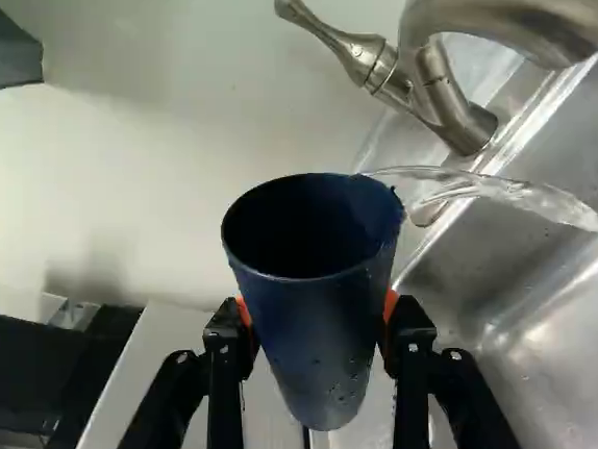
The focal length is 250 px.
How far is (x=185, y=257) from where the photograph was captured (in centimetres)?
49.8

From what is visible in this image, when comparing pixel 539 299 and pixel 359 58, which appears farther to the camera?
pixel 539 299

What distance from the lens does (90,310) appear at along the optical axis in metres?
0.444

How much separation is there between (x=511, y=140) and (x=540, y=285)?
218 millimetres

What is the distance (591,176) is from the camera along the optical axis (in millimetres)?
265

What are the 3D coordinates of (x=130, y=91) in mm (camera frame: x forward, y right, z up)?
(358, -223, 177)

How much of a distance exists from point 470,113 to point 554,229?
200mm

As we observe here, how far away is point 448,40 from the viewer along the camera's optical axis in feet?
1.042

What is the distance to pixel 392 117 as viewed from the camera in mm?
367

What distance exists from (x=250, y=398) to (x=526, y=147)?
51.8cm

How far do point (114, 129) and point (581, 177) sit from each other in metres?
0.610

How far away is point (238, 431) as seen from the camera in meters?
0.086

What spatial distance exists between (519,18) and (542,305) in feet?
1.291

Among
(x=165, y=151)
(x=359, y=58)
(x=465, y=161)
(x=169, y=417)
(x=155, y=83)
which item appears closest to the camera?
(x=169, y=417)

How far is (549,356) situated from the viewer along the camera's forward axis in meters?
0.290

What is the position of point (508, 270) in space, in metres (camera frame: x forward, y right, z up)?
(0.329, 0.300, -0.065)

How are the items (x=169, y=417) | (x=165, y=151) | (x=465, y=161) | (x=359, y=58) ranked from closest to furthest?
1. (x=169, y=417)
2. (x=359, y=58)
3. (x=465, y=161)
4. (x=165, y=151)

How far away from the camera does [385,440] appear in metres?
0.269

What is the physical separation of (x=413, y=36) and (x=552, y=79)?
0.716 feet

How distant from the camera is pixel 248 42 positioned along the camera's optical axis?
33.4cm

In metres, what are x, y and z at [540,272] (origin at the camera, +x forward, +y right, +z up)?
(0.321, 0.341, -0.067)

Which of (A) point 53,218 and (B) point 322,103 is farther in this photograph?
(A) point 53,218
